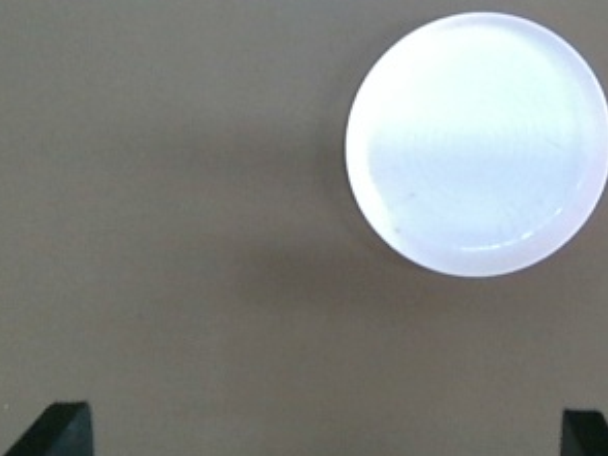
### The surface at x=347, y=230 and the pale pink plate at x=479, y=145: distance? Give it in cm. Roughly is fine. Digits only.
11

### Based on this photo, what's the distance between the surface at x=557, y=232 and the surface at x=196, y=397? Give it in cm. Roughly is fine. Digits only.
29

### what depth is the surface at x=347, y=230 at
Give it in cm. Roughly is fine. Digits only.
58

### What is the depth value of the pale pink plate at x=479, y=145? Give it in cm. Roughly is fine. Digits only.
56

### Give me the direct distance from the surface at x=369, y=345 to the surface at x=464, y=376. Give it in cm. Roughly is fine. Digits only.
8

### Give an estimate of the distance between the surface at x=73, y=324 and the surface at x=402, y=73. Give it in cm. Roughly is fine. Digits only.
30

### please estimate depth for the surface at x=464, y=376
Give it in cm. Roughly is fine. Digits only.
61

